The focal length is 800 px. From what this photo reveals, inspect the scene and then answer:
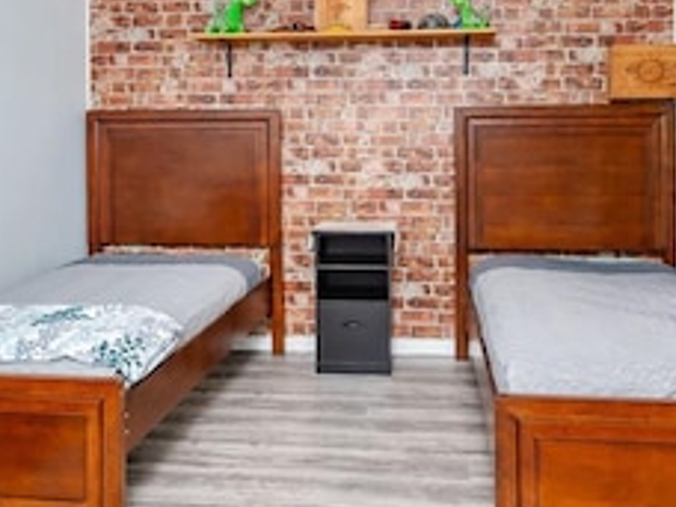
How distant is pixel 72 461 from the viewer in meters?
2.53

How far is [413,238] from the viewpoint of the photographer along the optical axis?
15.1ft

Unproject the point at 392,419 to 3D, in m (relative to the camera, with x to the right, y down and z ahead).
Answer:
(0.24, 0.70, 3.64)

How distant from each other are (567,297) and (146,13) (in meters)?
2.94

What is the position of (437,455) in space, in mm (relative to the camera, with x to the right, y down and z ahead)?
(386, 750, 3232)

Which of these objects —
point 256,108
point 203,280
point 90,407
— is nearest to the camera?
point 90,407

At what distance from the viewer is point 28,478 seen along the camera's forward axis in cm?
256

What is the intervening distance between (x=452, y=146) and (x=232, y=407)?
1.85 meters

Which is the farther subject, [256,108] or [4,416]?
[256,108]

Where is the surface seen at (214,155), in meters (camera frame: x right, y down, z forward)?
(-0.71, -0.59, 4.60)

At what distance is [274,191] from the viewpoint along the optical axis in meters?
4.61

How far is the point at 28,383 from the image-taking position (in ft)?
8.23

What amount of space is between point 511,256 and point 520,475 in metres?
2.13

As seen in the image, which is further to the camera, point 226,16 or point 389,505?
point 226,16

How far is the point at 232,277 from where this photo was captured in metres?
4.01

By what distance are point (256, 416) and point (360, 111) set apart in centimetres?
182

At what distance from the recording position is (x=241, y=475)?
305cm

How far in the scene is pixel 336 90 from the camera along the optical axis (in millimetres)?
4524

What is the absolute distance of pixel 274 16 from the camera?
4497 millimetres

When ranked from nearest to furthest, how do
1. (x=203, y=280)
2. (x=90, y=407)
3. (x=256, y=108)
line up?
(x=90, y=407) → (x=203, y=280) → (x=256, y=108)

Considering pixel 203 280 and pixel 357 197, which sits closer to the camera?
pixel 203 280

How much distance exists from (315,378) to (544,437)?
2067mm

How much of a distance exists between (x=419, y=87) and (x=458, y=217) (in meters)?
0.77
